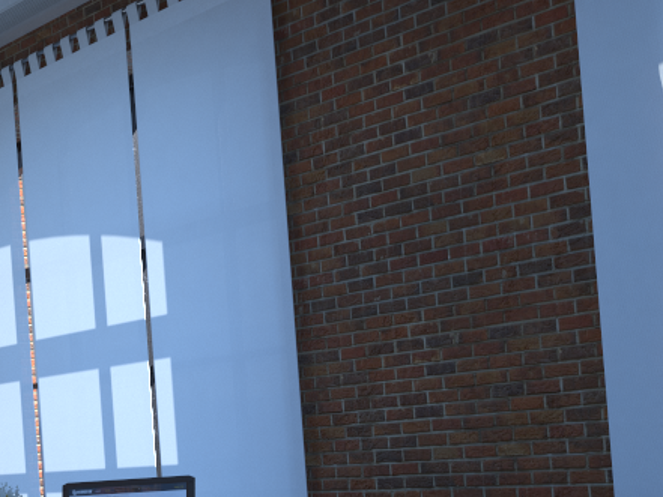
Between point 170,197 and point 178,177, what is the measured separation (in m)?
0.13

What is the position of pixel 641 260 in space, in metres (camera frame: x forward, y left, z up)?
(5.48, -1.24, -0.06)

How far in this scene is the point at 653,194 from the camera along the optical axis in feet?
17.9

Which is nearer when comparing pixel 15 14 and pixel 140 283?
pixel 140 283

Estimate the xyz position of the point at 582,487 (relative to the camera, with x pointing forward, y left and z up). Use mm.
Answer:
(5699, -1069, -1019)

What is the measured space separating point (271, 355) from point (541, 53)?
211 centimetres

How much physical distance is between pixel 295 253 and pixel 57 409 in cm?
232

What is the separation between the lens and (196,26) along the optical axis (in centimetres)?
755

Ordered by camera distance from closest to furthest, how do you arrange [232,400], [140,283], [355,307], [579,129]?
[579,129] → [355,307] → [232,400] → [140,283]

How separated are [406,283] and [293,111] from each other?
1206 millimetres

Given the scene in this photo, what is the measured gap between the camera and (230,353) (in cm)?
723

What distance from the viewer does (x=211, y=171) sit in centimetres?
741

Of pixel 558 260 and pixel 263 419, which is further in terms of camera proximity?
pixel 263 419

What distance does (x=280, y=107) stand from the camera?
23.5 feet

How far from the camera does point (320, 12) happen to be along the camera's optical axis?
22.9 ft

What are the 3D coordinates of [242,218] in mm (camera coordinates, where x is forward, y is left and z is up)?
(7209, 478, 159)

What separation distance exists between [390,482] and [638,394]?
4.90 feet

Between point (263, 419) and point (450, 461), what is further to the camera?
point (263, 419)

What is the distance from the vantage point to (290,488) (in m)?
6.85

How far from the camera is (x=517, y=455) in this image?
19.5 ft

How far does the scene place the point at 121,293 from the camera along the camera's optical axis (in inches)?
314

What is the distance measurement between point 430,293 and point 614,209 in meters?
1.09

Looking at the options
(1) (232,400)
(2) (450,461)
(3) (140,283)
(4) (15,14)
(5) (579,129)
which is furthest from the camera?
(4) (15,14)
